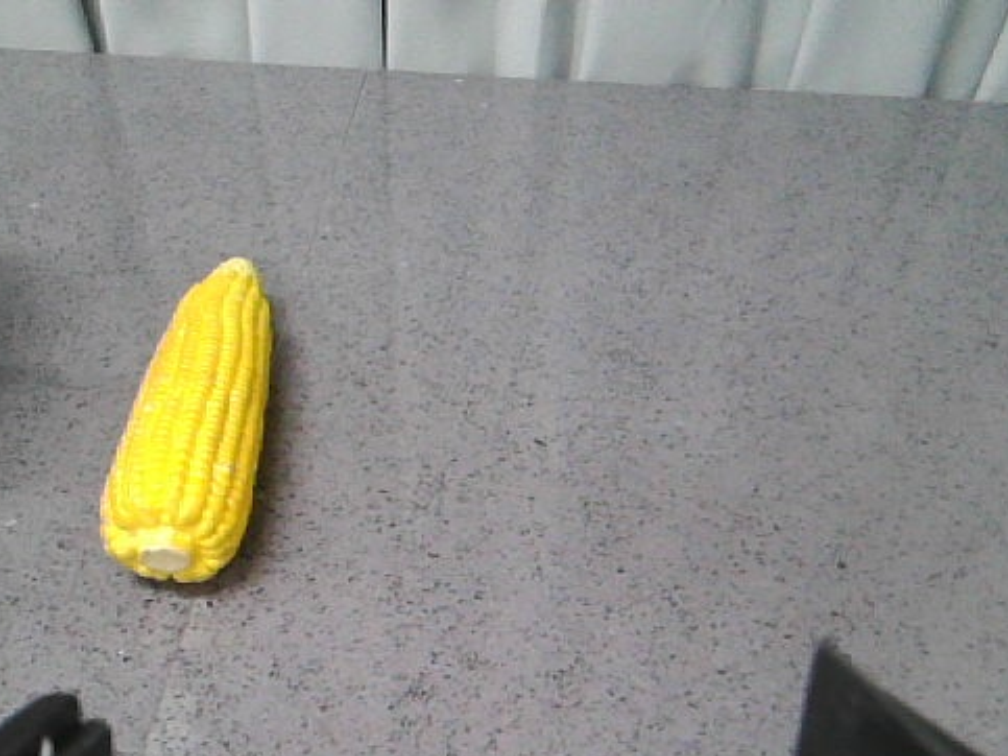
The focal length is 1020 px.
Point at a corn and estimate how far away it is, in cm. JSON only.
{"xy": [176, 502], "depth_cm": 34.8}
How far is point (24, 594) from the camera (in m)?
0.373
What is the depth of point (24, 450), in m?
0.426
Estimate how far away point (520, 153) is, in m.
0.616
